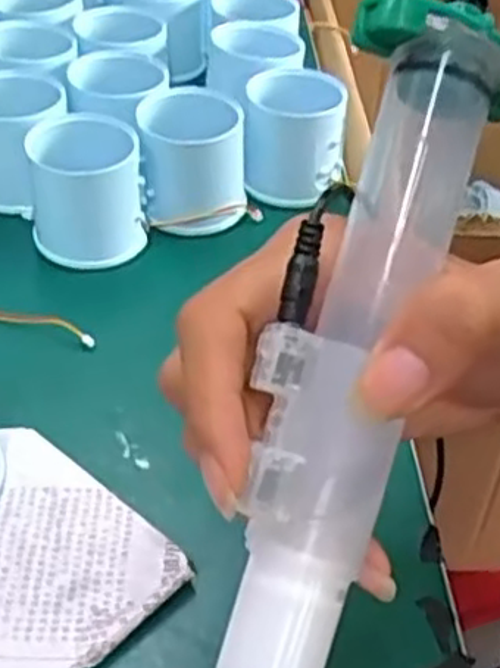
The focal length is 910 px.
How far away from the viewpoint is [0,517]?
1.062 ft

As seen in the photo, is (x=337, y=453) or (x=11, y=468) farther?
(x=11, y=468)

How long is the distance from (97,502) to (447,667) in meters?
0.135

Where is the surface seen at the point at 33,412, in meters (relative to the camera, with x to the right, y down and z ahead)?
(-0.086, 0.031, 0.360)

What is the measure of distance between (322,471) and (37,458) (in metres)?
0.170

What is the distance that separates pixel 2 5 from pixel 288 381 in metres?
0.413

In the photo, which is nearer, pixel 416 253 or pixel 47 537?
pixel 416 253

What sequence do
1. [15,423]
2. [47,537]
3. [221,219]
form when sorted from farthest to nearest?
[221,219]
[15,423]
[47,537]

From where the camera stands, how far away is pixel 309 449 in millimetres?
209

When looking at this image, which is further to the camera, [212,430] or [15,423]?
[15,423]

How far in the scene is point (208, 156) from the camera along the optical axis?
0.440m

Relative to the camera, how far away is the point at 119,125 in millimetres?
438

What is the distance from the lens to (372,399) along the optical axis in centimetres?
20.4

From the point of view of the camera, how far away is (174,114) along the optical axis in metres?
0.453

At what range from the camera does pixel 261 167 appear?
1.569ft

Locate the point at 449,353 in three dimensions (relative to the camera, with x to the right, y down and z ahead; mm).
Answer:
(43, 4, 198)

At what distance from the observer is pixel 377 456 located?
0.693ft

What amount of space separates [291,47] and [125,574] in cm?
32.2

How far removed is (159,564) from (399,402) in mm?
139

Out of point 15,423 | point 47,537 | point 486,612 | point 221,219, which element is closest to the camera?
point 47,537

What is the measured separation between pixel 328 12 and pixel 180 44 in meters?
0.218

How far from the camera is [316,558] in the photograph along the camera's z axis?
0.206 meters

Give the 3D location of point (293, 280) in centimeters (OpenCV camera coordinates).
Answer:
(1.0, -1.2, 21.4)
